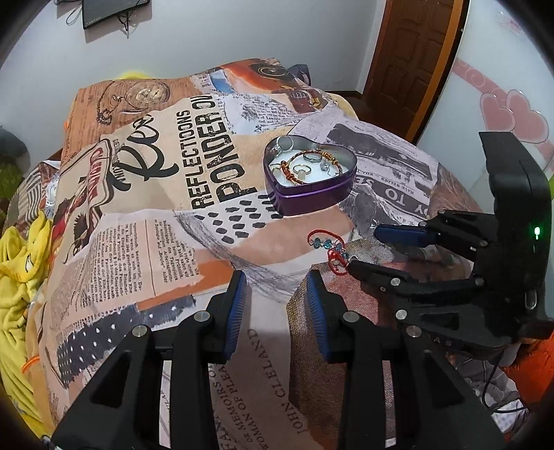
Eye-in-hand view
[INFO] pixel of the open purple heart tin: No open purple heart tin in this image
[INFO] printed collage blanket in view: Yes
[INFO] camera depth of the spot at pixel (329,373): 11 cm
